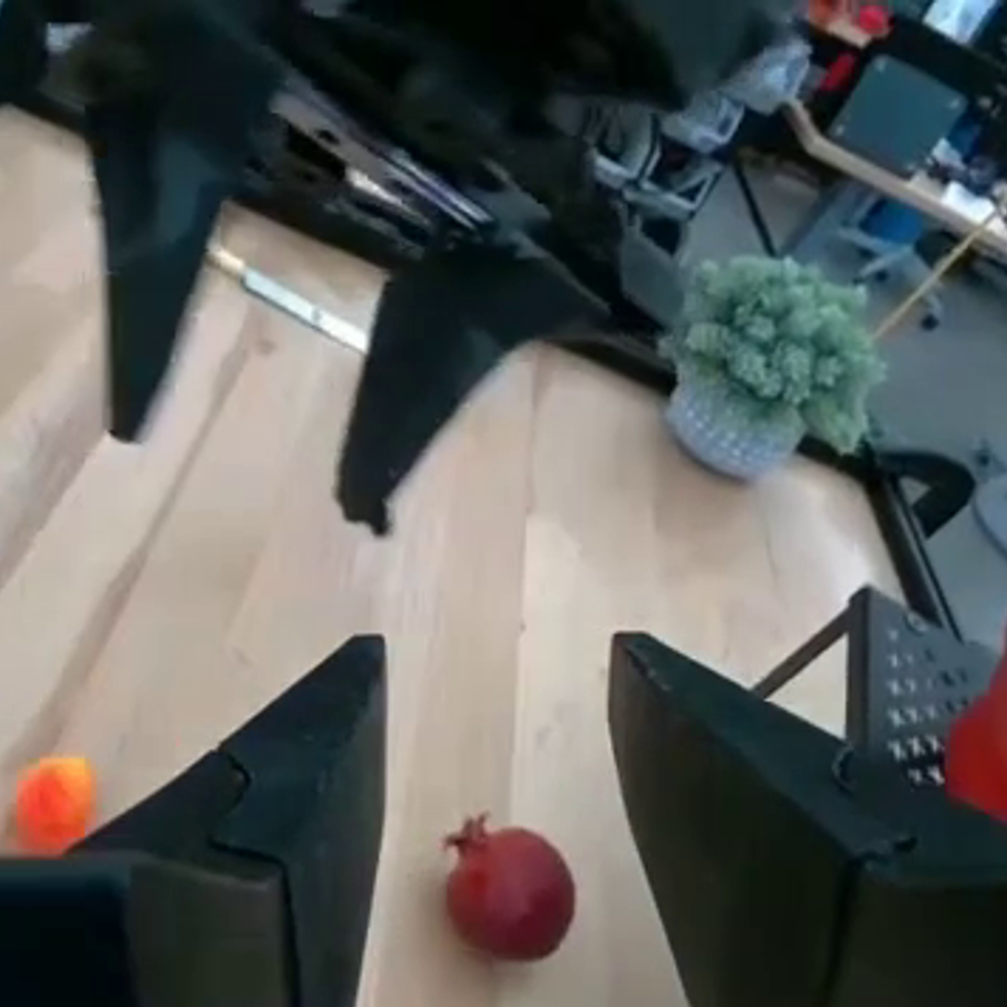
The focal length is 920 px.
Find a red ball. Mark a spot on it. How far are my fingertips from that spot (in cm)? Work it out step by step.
Where the fingertips would meet: at (494, 668), depth ≈ 10.9 cm
Red ball: at (507, 889), depth ≈ 33.2 cm
Ahead = object depth - fingertip depth = 33.2 - 10.9 = 22.3 cm
Right of the fingertips ≈ 2.6 cm
Down from the fingertips ≈ 11.9 cm
Distance = √(ahead² + right² + down²) = √(22.3² + 2.6² + 11.9²) = 25.4 cm
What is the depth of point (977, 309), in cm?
424.4
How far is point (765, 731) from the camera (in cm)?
7.8
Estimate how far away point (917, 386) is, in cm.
330.9
